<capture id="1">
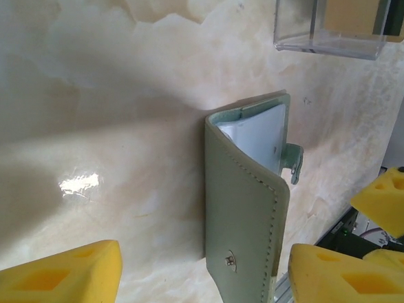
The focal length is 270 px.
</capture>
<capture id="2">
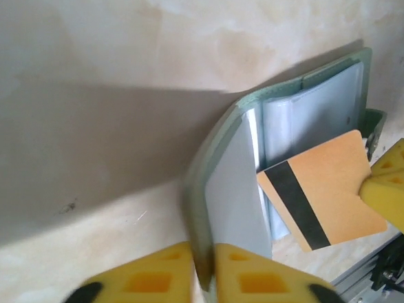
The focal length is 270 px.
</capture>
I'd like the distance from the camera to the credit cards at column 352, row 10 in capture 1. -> That's 4.8 inches.
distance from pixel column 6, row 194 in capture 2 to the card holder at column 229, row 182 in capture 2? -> approx 3.2 inches
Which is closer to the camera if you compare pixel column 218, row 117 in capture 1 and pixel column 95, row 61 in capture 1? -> Going with pixel column 95, row 61 in capture 1.
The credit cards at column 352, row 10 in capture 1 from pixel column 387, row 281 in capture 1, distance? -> It comes to 4.5 inches.
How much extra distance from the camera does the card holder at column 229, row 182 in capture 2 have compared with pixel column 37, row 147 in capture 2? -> Close to 1.3 inches.
